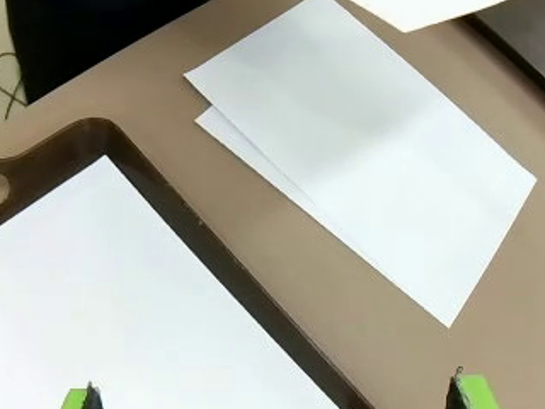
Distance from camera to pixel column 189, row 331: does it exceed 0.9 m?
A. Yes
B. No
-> B
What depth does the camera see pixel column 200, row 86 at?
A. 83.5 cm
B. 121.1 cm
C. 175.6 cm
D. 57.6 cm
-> D
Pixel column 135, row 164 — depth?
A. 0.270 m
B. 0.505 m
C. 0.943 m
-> B
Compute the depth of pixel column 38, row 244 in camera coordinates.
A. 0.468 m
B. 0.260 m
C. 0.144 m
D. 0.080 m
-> A
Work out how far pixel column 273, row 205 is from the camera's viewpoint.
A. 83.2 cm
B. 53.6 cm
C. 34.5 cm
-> B
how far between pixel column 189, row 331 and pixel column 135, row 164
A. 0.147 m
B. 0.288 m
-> A
